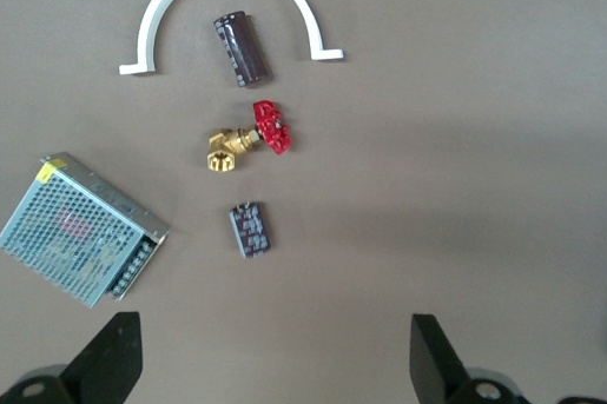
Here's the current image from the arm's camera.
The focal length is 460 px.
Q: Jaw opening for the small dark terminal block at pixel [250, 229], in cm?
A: About 2.8 centimeters
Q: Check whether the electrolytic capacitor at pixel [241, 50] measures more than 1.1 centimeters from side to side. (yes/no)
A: Yes
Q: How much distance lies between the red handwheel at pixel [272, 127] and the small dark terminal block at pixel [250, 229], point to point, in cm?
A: About 10.2 centimeters
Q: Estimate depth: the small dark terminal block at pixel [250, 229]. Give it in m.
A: About 0.431 meters
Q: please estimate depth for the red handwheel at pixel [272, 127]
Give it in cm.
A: About 39.4 centimeters
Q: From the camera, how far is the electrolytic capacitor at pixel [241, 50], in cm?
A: About 39.5 centimeters
